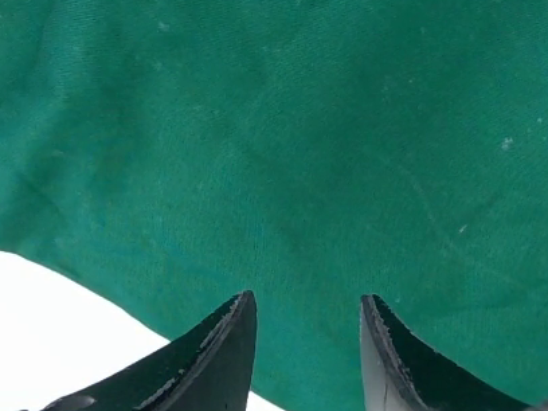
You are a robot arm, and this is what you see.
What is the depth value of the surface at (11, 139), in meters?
0.218
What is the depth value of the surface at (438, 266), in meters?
0.231
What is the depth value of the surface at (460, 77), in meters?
0.204
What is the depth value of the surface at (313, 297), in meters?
0.243
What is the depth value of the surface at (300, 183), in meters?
0.226
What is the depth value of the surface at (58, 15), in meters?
0.201
